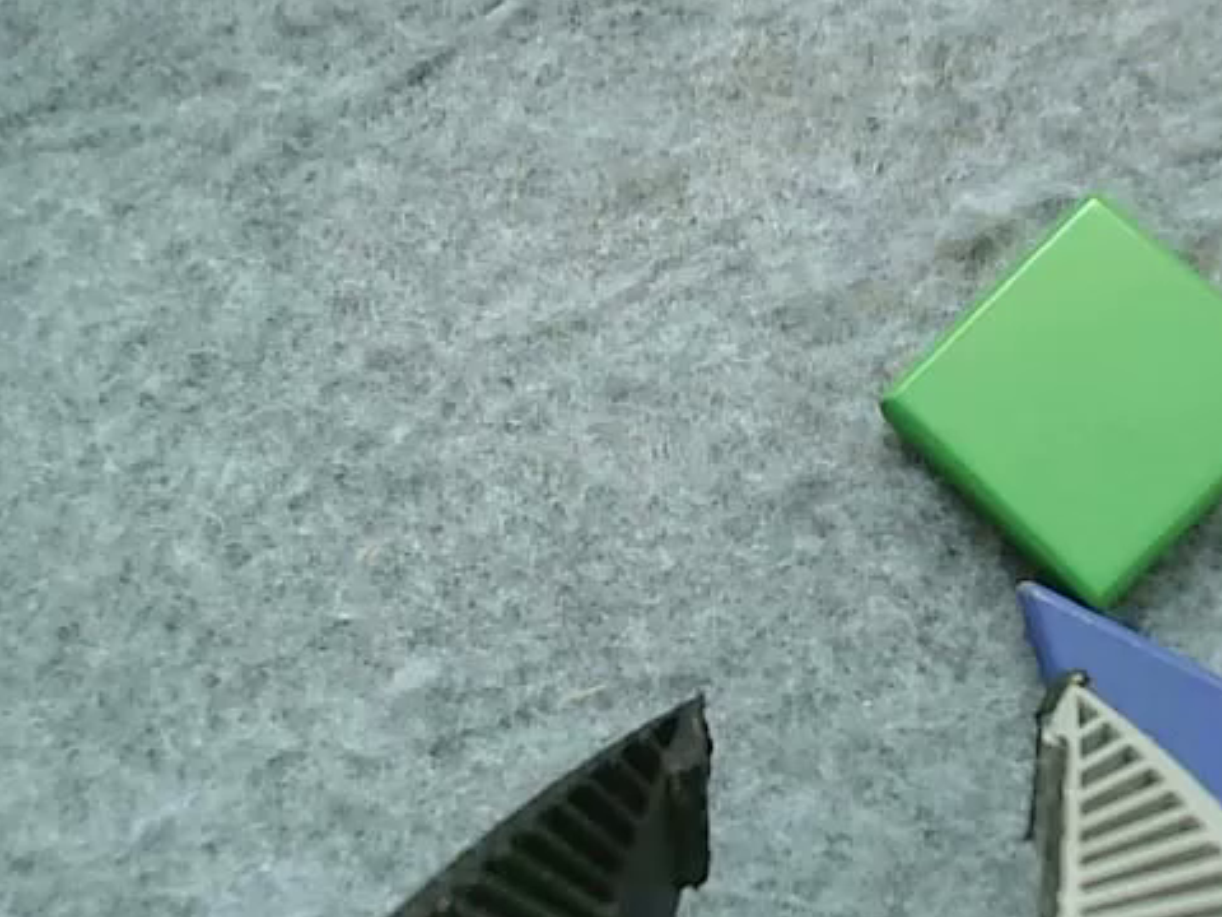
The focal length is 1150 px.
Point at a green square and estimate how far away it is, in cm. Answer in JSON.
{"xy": [1103, 393], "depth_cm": 12.8}
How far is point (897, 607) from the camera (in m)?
0.14
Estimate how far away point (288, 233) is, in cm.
16.3
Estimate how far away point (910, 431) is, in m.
0.13
